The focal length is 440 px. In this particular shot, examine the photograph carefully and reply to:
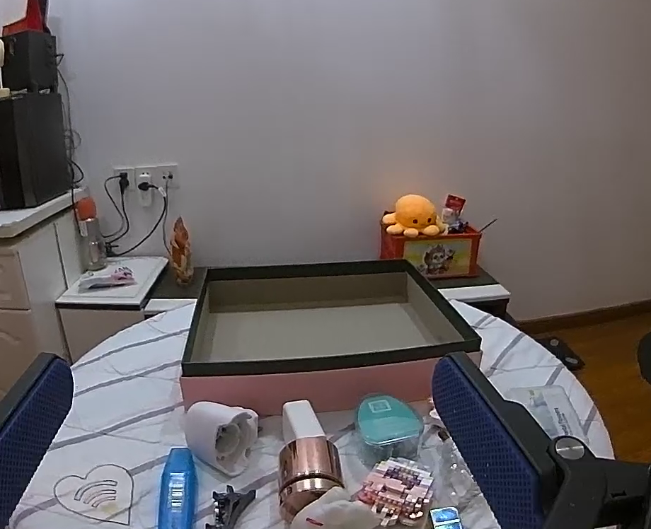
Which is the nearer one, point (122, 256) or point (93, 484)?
point (93, 484)

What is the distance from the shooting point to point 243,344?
1.636 feet

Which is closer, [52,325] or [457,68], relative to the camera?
[52,325]

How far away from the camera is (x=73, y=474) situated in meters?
0.28

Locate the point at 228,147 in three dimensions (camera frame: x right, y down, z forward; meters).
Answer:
(-0.339, -0.414, 1.476)

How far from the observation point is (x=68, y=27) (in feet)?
4.06

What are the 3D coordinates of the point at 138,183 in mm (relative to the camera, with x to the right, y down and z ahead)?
(-678, -294, 1467)

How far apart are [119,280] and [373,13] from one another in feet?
4.21

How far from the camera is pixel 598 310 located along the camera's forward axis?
1927 millimetres

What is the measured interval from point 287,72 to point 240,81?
170 mm

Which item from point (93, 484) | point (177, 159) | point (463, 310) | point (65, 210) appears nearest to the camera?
point (93, 484)

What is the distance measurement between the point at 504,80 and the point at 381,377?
1.53 metres

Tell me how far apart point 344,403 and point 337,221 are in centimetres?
125.3

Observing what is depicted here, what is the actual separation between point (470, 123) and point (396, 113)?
30.7 cm

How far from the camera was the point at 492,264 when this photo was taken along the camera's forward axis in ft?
5.77

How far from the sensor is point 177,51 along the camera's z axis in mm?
1337

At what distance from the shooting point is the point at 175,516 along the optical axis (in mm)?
252

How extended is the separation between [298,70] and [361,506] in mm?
1440

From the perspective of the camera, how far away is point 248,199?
1.55m

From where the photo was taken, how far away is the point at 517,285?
5.937 feet

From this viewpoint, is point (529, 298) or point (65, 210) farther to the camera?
point (529, 298)

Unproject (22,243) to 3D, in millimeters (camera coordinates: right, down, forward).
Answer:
(-844, -46, 1010)

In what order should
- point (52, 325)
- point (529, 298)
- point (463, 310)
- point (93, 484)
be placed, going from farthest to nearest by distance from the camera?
point (529, 298) > point (52, 325) > point (463, 310) > point (93, 484)
